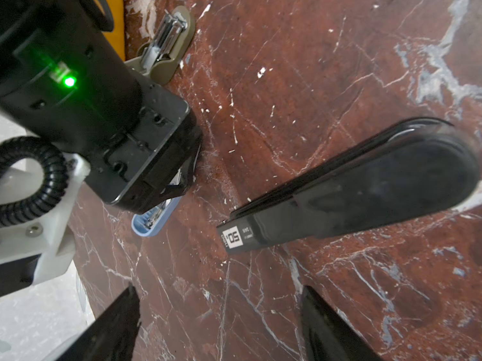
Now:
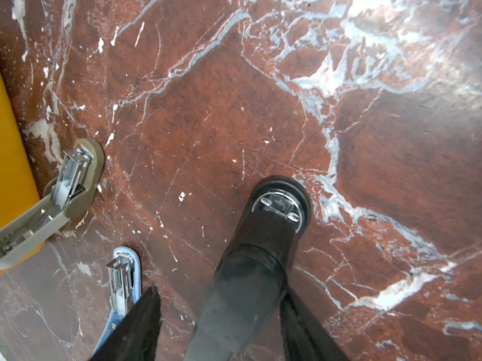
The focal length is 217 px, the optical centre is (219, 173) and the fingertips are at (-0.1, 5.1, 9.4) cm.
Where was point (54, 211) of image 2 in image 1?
[141, 72]
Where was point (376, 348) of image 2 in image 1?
[431, 254]
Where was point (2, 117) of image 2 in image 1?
out of view
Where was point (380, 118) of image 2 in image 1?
out of view
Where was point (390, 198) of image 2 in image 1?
out of view
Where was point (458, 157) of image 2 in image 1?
out of view
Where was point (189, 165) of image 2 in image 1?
[279, 36]
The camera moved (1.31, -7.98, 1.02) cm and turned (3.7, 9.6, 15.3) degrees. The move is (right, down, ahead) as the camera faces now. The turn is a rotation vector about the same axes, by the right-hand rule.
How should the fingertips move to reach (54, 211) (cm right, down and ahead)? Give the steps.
Match in image 1: (141, 72)
Lens distortion: small, but non-square pixels can throw off triangulation
Estimated depth ≈ 18.4 cm
Right of the camera ≈ -14.0 cm
Down from the camera ≈ 3.0 cm
From the fingertips = (right, down, depth) - fingertips = (-14.0, 3.0, 18.4) - (-0.1, 5.1, 9.4) = (-13.9, -2.1, 9.0) cm
Between the fingers? no
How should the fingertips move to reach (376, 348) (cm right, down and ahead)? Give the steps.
Match in image 1: (431, 254)
Lens distortion: small
With the camera's turn undone = (431, 254) rotated by (-3.7, -9.6, -15.3) degrees = (385, 210)
Shift in y = 210 - 348 = -138 px
Pixels from centre = 210 - 173 = 37 px
Depth = (focal length × move down - pixels from centre × move ahead) / shift = (217 × (-7.98) - 37 × 1.02) / (-138) = (-1731.66 - 37.74) / (-138) = -1769.4 / (-138) = 12.8 cm
Right of the camera ≈ 9.2 cm
Down from the camera ≈ 9.7 cm
From the fingertips = (right, down, depth) - fingertips = (9.2, 9.7, 12.8) - (-0.1, 5.1, 9.4) = (9.3, 4.6, 3.4) cm
Between the fingers? no
